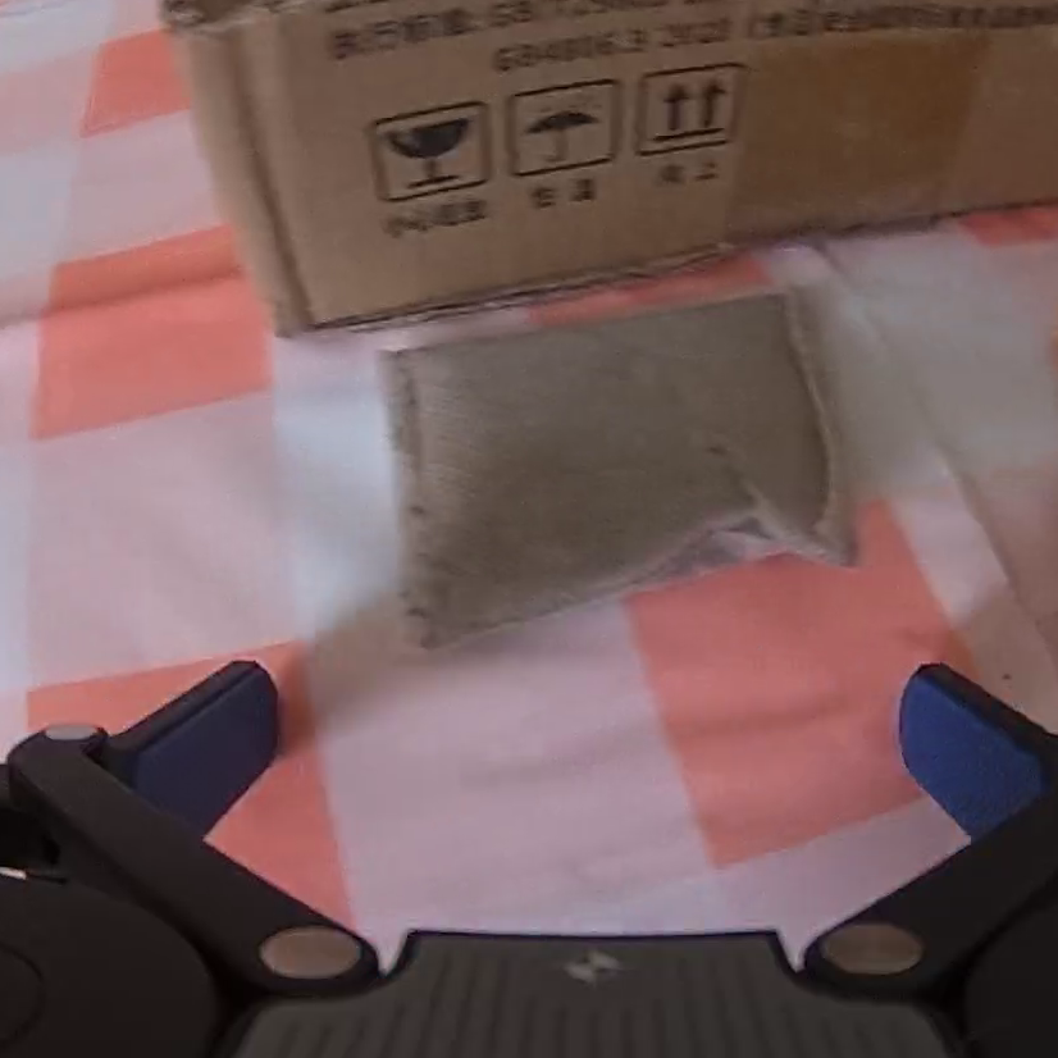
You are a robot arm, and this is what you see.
the grey fabric pouch at [612, 455] span	7.6 centimetres
camera-to-cardboard box at [427, 142] distance	15.9 centimetres
Euclidean the pink-and-white checked cloth at [28, 472]–the cardboard box at [427, 142]	10.6 centimetres
camera depth of the pink-and-white checked cloth at [28, 472]	17.3 centimetres
